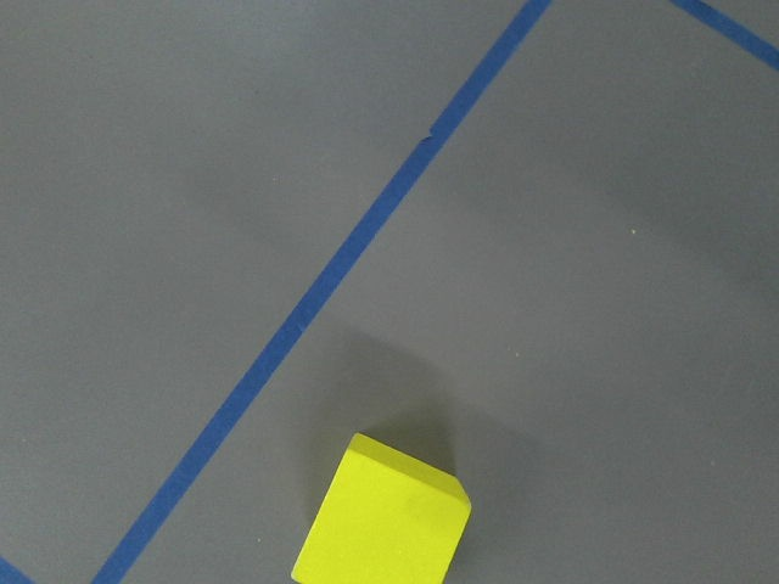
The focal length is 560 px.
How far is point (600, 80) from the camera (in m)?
0.273
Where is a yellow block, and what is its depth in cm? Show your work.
Position in the image: (393, 514)
Opposite edges: (321, 504), (449, 561)
Size in pixels = sqrt((449 - 321)**2 + (561 - 504)**2) = 140 px
Physical size ~ 5.0 cm
Distance = focal length * physical size / size in pixels = 560 * 5.0 / 140 = 20.0 cm
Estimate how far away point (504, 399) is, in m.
0.256
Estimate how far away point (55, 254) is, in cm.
25.9
